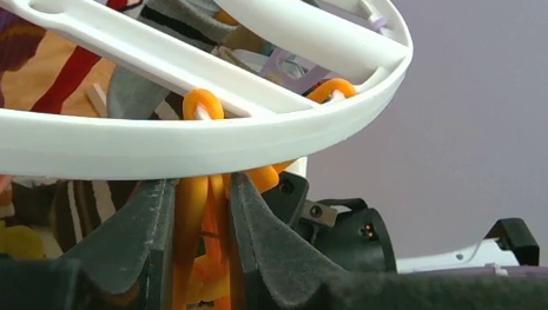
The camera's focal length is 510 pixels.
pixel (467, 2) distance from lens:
75 centimeters.
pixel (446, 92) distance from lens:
80 centimeters.
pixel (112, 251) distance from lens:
8 centimeters.
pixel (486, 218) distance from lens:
83 centimeters.
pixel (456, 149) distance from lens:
82 centimeters.
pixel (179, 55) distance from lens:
15 centimeters.
